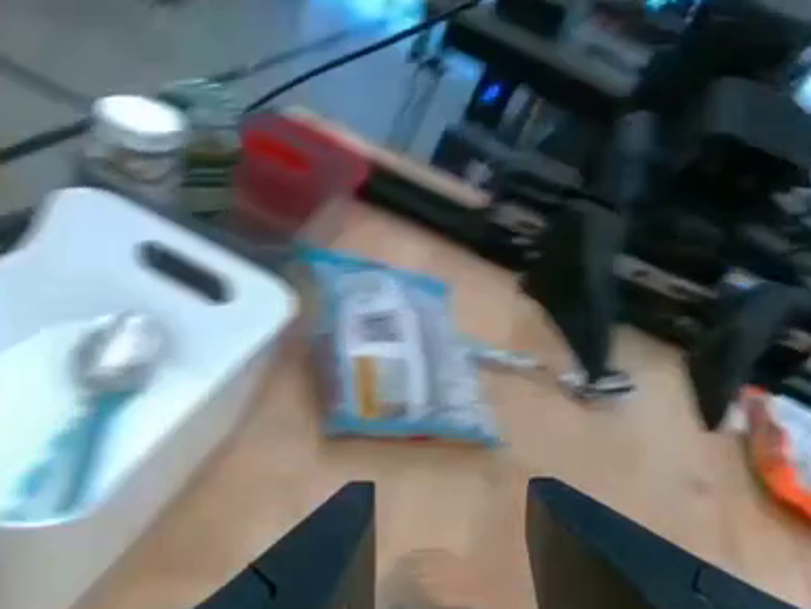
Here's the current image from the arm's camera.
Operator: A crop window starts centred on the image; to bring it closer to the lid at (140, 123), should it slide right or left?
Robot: left
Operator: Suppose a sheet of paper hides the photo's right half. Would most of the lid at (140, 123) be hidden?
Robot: no
